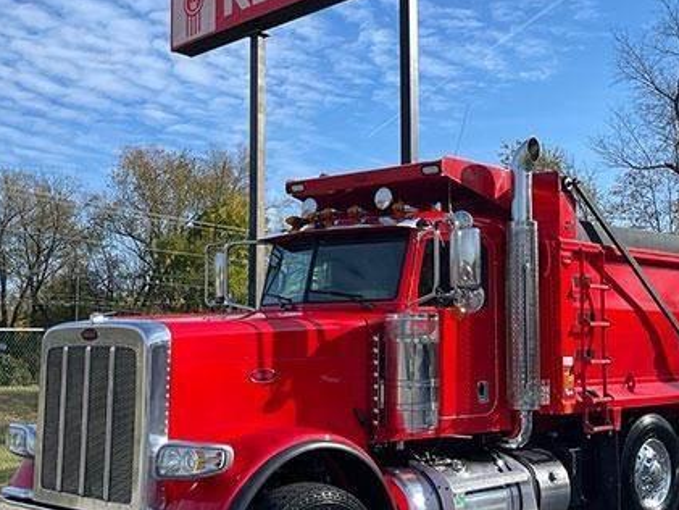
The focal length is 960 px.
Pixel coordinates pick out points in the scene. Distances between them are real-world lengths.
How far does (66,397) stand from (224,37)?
952cm

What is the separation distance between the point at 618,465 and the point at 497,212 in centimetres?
226

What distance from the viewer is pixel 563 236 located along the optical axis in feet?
23.7

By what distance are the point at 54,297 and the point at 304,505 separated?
200 ft

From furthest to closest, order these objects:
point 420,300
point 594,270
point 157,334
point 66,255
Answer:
point 66,255 → point 594,270 → point 420,300 → point 157,334

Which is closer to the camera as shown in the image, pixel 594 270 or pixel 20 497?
pixel 20 497

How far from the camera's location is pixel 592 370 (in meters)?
7.34

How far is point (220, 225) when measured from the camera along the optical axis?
52454mm

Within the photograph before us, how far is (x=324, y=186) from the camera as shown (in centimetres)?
761

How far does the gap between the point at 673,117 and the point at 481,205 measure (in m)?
29.0

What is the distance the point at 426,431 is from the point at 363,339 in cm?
76

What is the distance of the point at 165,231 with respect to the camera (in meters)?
58.5

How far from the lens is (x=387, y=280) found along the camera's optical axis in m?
6.43

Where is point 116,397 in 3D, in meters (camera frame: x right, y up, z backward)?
(-1.19, -0.77, -5.33)

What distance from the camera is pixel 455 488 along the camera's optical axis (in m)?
6.17

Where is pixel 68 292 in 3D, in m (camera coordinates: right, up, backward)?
(-17.02, -2.38, -62.61)

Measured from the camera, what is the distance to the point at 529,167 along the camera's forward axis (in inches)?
274

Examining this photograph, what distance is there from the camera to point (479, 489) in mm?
6332

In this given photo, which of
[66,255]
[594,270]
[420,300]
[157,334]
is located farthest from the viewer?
[66,255]

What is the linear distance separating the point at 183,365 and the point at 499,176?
3.11m

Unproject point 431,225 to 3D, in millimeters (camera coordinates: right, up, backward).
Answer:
(624, 203, -6492)

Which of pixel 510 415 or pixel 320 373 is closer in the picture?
pixel 320 373

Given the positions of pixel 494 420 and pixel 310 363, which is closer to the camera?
pixel 310 363
